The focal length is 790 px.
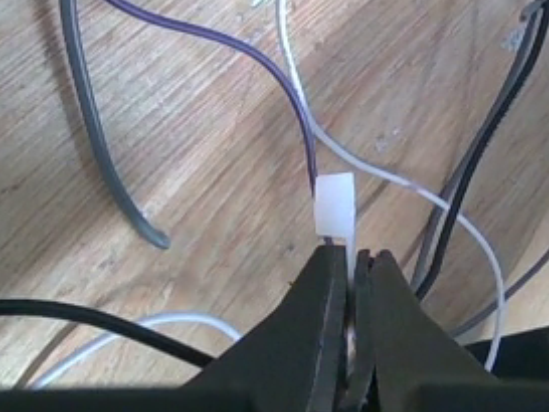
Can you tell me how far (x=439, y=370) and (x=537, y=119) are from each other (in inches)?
8.55

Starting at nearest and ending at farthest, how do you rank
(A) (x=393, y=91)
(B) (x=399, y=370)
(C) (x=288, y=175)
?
(B) (x=399, y=370)
(C) (x=288, y=175)
(A) (x=393, y=91)

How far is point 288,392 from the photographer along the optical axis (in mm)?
80

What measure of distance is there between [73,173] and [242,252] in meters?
0.05

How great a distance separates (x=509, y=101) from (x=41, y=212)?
0.554ft

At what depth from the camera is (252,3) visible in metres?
0.17

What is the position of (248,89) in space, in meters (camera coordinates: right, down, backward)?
(-0.005, -0.026, -0.173)

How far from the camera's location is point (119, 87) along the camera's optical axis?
14.9 centimetres

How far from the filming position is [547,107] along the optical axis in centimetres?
28.5

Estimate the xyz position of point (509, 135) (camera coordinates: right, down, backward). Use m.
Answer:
(0.083, -0.025, -0.269)

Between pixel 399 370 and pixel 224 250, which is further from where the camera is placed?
pixel 224 250

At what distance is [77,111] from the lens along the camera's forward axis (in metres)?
0.14

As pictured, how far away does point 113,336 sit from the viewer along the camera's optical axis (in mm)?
164

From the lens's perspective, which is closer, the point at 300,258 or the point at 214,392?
the point at 214,392

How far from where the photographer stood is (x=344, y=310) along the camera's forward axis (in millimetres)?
109

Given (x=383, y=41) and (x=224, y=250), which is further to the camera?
(x=383, y=41)

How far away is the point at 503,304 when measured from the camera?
11.68 inches

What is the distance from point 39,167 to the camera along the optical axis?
0.14m

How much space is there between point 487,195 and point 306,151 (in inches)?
3.96

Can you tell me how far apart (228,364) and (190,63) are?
85 millimetres

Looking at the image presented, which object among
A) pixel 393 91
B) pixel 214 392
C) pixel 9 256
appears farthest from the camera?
pixel 393 91

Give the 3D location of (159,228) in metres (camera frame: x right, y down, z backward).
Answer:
(-0.023, 0.004, -0.165)

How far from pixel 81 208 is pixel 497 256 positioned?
7.10 inches
